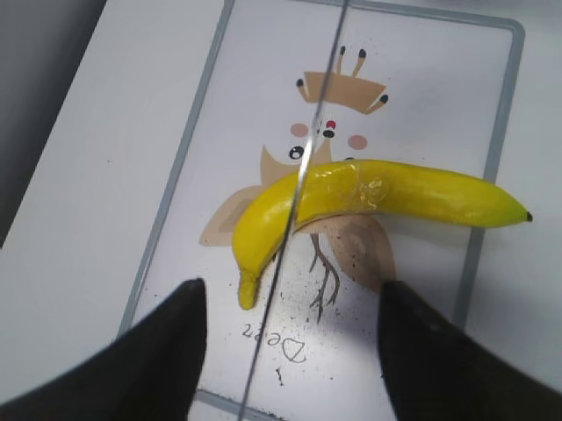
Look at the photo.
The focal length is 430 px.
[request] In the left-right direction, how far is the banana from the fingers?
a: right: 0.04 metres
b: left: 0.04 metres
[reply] a: right: 0.04 metres
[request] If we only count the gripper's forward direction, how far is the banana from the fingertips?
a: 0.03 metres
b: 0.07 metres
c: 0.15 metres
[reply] c: 0.15 metres
